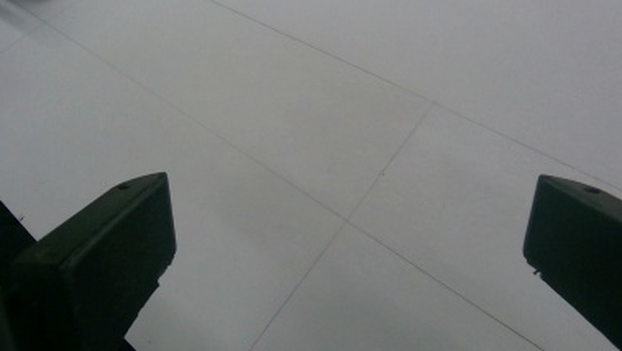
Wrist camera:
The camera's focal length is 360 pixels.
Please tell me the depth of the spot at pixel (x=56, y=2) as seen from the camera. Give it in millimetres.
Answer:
306
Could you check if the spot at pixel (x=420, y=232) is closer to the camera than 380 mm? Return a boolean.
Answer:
True
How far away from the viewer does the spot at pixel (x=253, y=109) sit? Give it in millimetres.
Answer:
229
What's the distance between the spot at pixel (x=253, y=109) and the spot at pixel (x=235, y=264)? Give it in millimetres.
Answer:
99
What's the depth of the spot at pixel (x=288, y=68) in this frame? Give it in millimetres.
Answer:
242
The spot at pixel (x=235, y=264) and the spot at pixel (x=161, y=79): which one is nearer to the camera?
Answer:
spot at pixel (x=235, y=264)
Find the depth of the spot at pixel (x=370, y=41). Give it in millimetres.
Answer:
245
